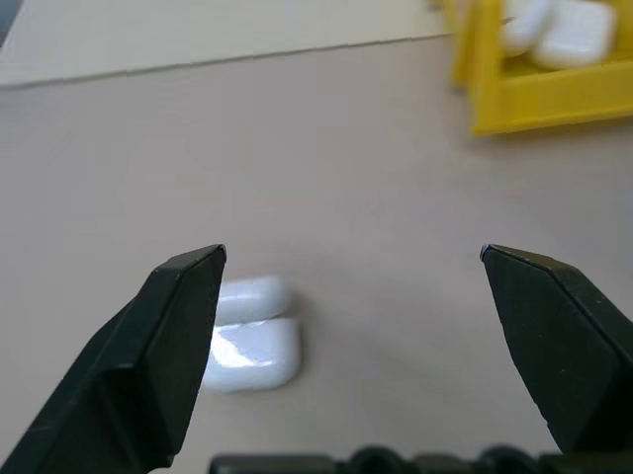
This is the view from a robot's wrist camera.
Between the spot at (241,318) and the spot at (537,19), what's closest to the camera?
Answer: the spot at (241,318)
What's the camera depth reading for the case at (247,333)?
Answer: around 0.185 metres
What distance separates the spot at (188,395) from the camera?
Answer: around 0.074 metres
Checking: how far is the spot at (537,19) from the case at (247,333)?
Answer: around 0.247 metres
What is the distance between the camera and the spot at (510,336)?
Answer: around 0.090 metres
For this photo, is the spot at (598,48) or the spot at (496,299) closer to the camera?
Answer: the spot at (496,299)
